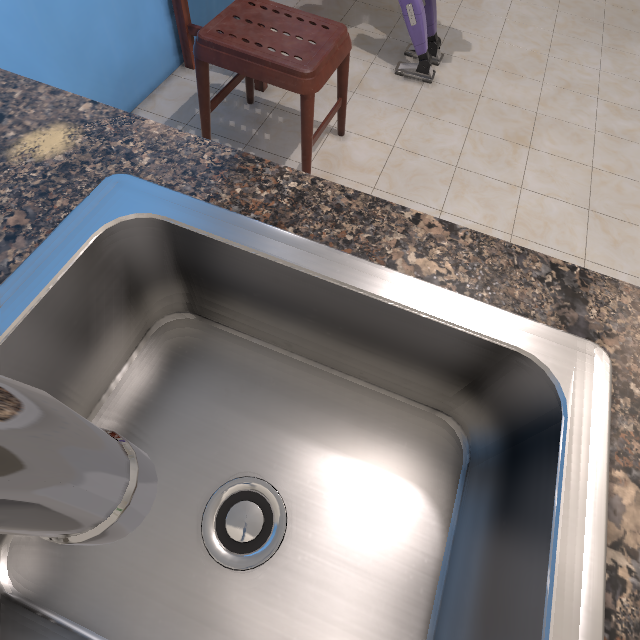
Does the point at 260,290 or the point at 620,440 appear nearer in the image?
the point at 620,440

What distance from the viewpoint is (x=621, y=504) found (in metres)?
0.320

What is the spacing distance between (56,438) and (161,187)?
42.4 cm

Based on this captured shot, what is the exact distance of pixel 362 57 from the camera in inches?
88.44

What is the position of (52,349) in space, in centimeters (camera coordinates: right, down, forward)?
(-25.9, 2.9, 39.9)

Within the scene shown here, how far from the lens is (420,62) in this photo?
2.110m

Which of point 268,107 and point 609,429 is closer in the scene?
point 609,429

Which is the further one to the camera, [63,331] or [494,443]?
[494,443]

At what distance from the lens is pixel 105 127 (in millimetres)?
482

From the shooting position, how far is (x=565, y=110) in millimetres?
2155

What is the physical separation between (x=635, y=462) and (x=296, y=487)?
1.052 ft

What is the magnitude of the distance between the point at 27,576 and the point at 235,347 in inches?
12.26

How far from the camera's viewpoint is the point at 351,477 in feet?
1.562

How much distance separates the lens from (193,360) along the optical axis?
0.530 metres

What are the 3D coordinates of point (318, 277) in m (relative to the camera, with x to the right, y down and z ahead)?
(-0.001, -0.041, 0.403)

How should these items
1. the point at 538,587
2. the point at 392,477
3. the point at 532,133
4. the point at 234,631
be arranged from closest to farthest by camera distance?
the point at 538,587 → the point at 234,631 → the point at 392,477 → the point at 532,133

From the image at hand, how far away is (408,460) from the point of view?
0.490 m

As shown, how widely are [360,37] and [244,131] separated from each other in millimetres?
1055

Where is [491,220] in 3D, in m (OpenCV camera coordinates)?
(0.716, -0.416, 1.723)

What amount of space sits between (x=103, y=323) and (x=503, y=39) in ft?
9.630

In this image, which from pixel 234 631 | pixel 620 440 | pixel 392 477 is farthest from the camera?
pixel 392 477

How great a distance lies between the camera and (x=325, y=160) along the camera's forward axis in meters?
1.822

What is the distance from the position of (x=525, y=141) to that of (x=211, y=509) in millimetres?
2191
